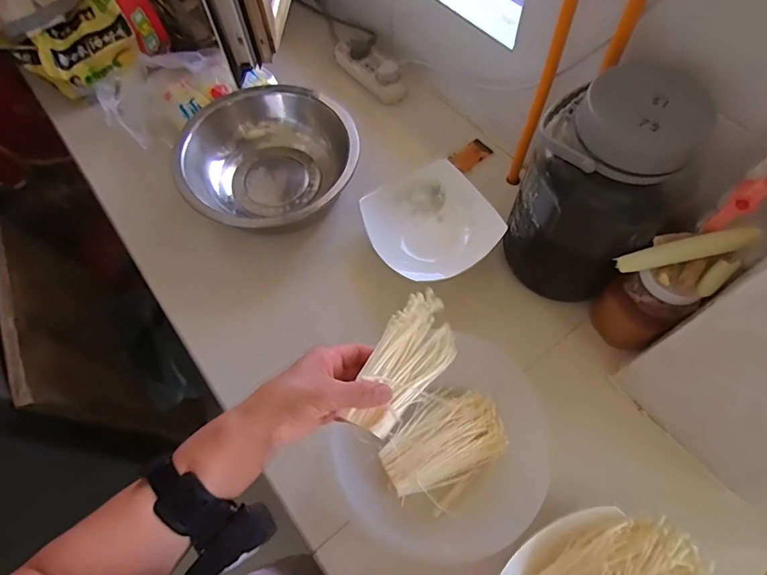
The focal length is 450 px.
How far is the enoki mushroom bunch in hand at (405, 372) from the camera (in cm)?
43.2
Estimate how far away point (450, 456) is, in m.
0.52
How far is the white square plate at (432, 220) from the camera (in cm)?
67.0
